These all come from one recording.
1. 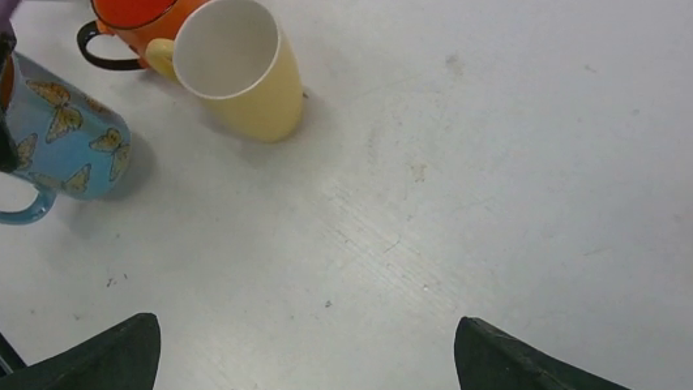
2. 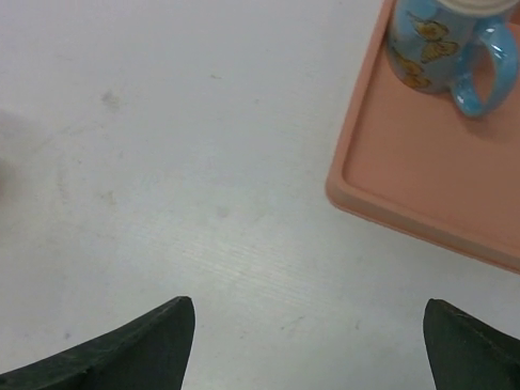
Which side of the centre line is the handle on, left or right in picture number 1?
left
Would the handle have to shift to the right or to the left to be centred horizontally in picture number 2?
left
